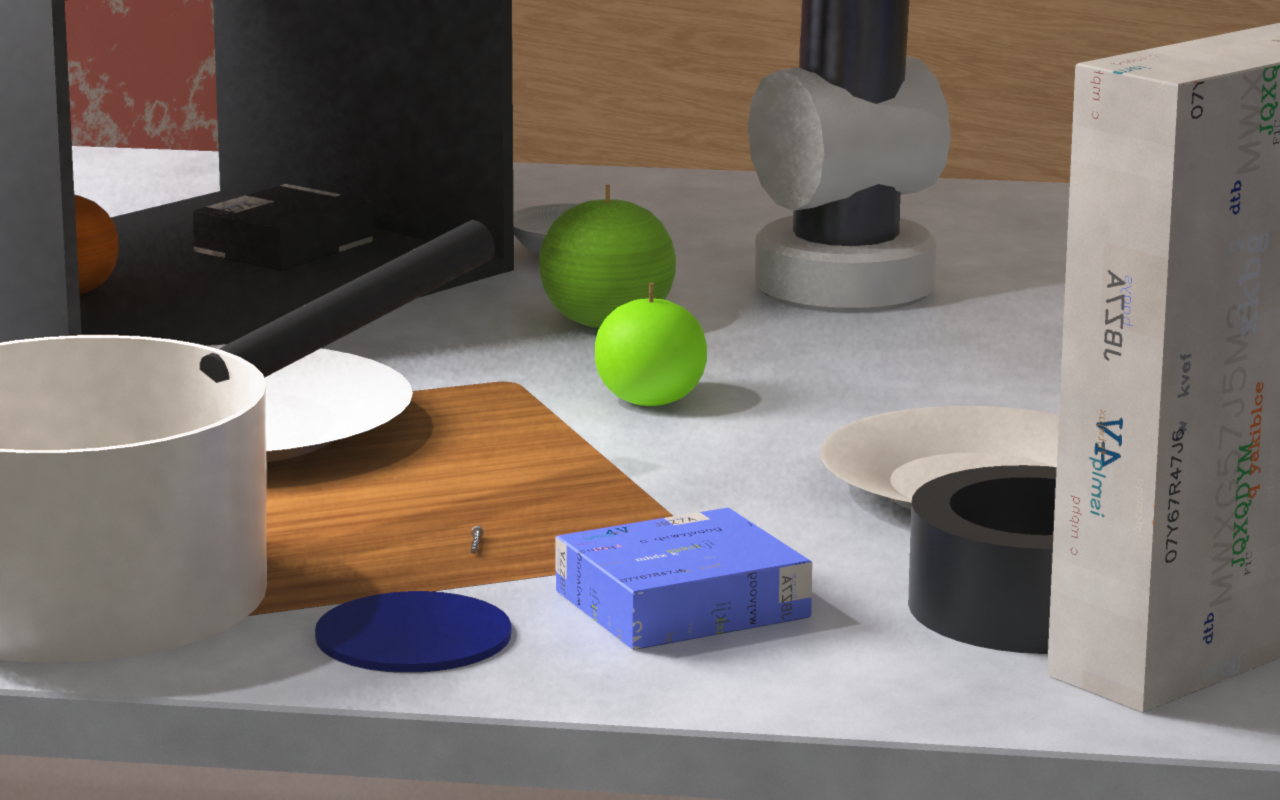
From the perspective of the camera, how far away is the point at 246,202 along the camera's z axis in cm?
198.0

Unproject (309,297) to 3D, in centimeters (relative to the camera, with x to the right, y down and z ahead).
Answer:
(-19.2, -6.0, 187.7)

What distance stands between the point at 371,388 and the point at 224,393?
22.2cm

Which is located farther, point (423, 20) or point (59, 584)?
point (423, 20)

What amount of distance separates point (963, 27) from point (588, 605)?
119.85 inches

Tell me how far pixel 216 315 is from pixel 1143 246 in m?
0.72

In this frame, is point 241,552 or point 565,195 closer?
point 241,552

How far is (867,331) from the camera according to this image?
184.7cm

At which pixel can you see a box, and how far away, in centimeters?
(683, 577), 139.5 centimeters

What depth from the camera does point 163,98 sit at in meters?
5.06

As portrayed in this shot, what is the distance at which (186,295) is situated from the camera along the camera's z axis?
188.0 centimetres

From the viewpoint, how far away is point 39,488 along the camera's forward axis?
1345 mm

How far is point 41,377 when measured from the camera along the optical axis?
149.8 cm

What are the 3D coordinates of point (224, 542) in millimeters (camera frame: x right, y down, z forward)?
(-179, 62, 1395)

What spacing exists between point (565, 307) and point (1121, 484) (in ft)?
1.90

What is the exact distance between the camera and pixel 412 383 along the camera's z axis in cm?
174.9

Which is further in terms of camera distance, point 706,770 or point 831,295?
point 831,295

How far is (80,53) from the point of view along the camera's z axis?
488.6cm
